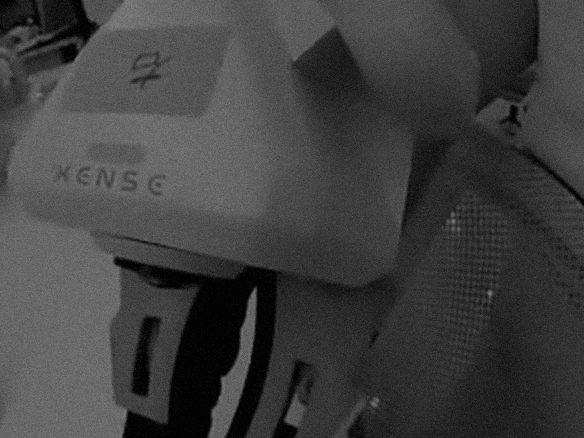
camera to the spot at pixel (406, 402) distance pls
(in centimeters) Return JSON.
{"estimate_cm": 23.6}
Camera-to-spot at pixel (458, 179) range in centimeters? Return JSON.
{"estimate_cm": 24.5}
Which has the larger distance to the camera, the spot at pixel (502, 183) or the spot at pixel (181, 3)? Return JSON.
{"estimate": "spot at pixel (502, 183)"}
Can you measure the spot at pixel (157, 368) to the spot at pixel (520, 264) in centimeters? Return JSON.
{"estimate_cm": 17.7}
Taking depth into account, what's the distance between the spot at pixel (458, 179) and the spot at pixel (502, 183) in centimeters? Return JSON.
{"estimate_cm": 3.8}
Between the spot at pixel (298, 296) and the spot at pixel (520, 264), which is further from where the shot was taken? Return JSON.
{"estimate": "spot at pixel (520, 264)"}
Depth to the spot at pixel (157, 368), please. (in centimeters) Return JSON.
{"estimate_cm": 11.9}
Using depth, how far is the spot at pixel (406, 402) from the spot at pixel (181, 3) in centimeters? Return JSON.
{"estimate_cm": 24.2}
